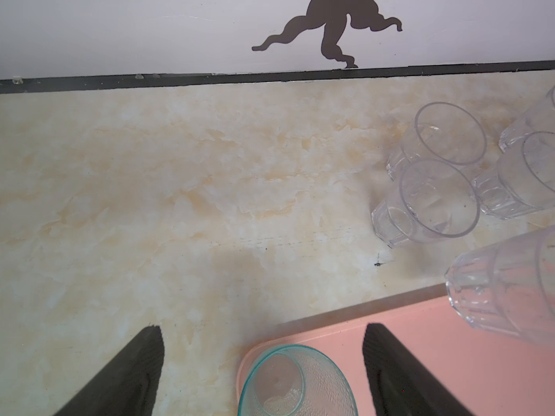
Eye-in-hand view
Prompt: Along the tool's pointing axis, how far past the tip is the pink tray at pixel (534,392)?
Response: 9.8 centimeters.

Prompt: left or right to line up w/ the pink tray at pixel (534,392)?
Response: Right.

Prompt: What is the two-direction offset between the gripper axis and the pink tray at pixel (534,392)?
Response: Right by 29.5 centimeters; down by 22.1 centimeters.

